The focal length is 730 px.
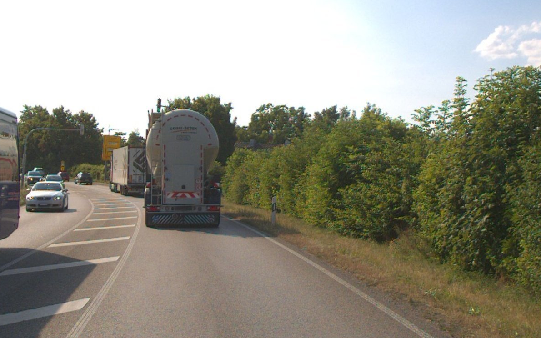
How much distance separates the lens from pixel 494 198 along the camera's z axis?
41.4 ft

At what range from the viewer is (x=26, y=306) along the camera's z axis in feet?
28.8

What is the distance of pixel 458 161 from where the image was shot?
1361 cm

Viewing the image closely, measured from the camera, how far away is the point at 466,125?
46.9 feet

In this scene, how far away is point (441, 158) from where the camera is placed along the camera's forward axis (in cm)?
1547

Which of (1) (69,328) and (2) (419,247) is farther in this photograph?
(2) (419,247)

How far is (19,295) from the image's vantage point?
31.4 ft

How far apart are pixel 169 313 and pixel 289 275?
3943 mm

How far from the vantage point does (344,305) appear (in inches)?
365

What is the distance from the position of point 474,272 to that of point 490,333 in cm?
537

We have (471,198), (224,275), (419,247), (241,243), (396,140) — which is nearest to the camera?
(224,275)

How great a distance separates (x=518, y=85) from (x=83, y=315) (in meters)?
8.75

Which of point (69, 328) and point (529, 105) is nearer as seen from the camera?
point (69, 328)

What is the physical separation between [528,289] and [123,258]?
291 inches

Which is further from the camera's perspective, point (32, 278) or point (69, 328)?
point (32, 278)

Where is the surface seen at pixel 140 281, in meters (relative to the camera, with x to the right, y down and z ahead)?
(-1.99, 1.64, 11.11)

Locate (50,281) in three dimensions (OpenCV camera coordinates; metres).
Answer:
(-3.35, 1.64, 10.99)

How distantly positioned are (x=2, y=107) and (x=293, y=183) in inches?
657

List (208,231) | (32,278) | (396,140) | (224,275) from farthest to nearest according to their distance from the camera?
1. (208,231)
2. (396,140)
3. (224,275)
4. (32,278)

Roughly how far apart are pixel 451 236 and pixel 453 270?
0.81 meters

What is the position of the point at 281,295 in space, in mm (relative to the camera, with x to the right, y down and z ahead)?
(150, 1651, 10037)

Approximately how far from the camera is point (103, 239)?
18.9 meters

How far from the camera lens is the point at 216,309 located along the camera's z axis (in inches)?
344
